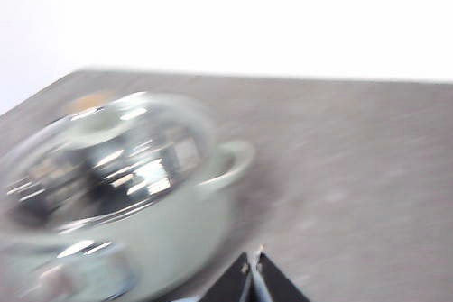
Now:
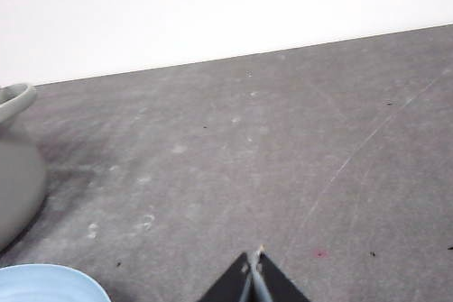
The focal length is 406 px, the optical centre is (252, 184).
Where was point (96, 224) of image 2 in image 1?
hidden
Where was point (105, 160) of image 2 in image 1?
[271, 190]
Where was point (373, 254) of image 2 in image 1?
out of view
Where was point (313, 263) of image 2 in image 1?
out of view
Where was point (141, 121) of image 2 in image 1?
[304, 148]
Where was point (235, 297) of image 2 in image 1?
on the gripper
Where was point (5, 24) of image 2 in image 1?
[196, 19]
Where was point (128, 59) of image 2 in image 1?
[296, 65]
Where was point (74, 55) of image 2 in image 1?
[249, 54]
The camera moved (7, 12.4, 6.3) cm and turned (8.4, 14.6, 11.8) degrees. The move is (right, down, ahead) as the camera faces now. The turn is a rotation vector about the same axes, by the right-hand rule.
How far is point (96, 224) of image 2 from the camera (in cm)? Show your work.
Same point in image 1: hidden, so can't triangulate
Depth ≈ 37.3 cm
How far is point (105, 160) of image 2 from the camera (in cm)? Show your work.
Same point in image 1: (271, 190)
Lens distortion: small
With the camera's turn undone = (271, 190) rotated by (-8.4, -14.6, -11.8) degrees = (174, 257)
Shift in y = 257 − 160 = 97 px
Pixels from centre = 257 − 184 = 73 px
Depth = (focal length × move down − pixels from centre × move ahead) ÷ shift = (406 × 12.4 − 73 × 6.3) ÷ 97 = (5034.4 − 459.9) ÷ 97 = 4574.5 ÷ 97 = 47.2 cm
